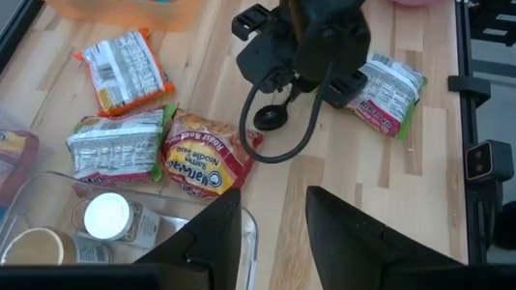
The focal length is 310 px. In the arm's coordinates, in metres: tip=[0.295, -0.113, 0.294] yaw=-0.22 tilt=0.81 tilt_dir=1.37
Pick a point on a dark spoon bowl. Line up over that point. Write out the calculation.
Dark spoon bowl: at (268, 117)
Going straight down, the gripper lands at: (265, 273)
Error right in the image ≈ 0.009 m
Error up in the image ≈ 0.200 m
Image right, in the arm's axes = (cos(yaw), sin(yaw)) = (cos(-0.22), sin(-0.22)) = (0.976, -0.218)
Image up, in the arm's axes = (-sin(yaw), cos(yaw)) = (0.218, 0.976)
Move = error right × image right + error up × image up = 0.009 × (0.976, -0.218) + 0.200 × (0.218, 0.976) = (0.052, 0.193) m
Target = tip + move = (0.295, -0.113) + (0.052, 0.193) = (0.347, 0.080) m
Distance to move = √(0.052² + 0.193²) = 0.200 m
Lined up already (within 0.02 m)? 0.200 ≥ 0.02, so no
